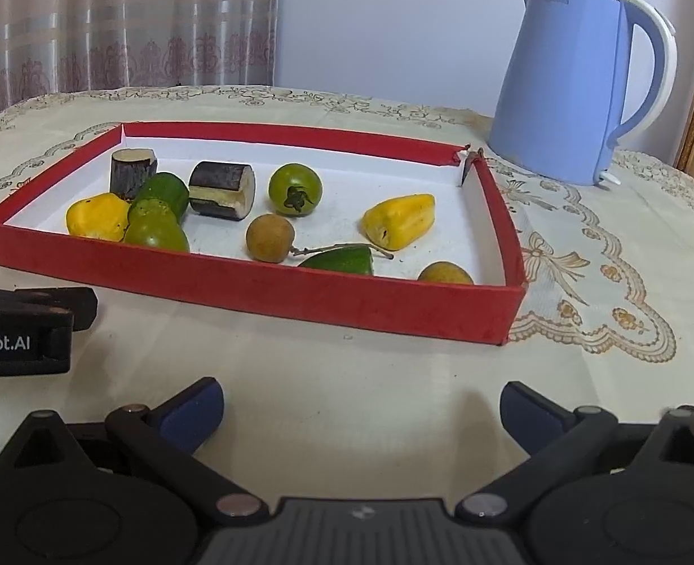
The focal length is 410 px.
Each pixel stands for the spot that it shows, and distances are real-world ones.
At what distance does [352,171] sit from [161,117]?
289 millimetres

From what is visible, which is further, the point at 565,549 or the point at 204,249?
the point at 204,249

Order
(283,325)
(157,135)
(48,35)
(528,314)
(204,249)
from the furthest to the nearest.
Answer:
(48,35) > (157,135) > (204,249) > (528,314) > (283,325)

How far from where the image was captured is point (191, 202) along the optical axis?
9.73 inches

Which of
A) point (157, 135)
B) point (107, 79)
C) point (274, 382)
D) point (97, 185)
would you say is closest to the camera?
point (274, 382)

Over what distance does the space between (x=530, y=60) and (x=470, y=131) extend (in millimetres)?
139

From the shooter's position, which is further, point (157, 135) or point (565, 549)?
point (157, 135)

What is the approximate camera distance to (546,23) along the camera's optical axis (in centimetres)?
34.5

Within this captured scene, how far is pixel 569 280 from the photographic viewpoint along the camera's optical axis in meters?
0.24

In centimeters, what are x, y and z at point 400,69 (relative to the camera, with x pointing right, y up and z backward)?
(14.8, 60.3, -108.0)

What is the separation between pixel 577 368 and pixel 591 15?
1.199 feet

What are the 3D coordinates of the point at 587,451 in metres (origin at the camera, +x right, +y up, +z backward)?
(0.046, -0.033, -0.067)

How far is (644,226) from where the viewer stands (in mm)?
338

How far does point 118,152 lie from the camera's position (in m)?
0.26

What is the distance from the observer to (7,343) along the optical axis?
0.280 ft

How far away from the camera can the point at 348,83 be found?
117.9 centimetres

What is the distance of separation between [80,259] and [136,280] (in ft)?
0.12

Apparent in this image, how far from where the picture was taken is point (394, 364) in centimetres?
17.8

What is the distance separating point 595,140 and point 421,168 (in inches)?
8.76

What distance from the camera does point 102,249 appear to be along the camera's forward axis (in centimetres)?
17.9

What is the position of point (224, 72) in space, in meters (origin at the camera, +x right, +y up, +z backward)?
(-0.393, 0.665, -1.180)

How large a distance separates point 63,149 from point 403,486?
46.4 cm

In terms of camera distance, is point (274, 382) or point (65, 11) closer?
point (274, 382)
